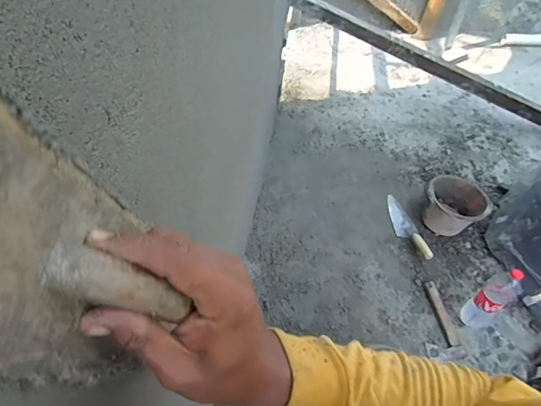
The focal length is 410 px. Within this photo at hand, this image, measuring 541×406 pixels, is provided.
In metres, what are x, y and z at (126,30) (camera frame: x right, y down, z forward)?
(-0.084, -0.099, 0.228)

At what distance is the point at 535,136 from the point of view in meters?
2.17

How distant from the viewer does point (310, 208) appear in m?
1.89

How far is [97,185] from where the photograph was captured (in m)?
0.20

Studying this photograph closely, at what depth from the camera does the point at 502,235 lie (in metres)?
1.69

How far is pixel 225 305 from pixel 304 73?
245.2cm

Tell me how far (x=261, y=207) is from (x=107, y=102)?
1664 millimetres

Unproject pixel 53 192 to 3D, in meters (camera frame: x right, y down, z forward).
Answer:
(-0.093, -0.004, 0.162)

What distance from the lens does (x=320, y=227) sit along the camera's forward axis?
5.965ft

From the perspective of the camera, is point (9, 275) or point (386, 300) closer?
point (9, 275)

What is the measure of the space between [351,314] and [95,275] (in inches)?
59.80

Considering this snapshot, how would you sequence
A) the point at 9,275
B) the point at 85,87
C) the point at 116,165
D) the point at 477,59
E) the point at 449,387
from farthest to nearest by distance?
the point at 477,59 → the point at 449,387 → the point at 116,165 → the point at 85,87 → the point at 9,275

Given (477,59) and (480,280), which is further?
(477,59)

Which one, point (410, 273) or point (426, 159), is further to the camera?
point (426, 159)

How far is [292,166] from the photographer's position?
6.679 ft

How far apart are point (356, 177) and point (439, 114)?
0.69 meters

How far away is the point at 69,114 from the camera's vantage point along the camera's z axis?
0.18 meters

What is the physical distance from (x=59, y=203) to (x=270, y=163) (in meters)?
1.88

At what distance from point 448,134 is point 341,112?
1.792ft

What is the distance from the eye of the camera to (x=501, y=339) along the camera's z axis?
1.55m

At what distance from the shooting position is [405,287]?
166.2 centimetres

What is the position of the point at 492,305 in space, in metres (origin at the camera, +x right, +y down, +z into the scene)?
(0.732, 0.346, 1.451)

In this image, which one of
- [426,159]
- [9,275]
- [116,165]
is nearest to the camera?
[9,275]
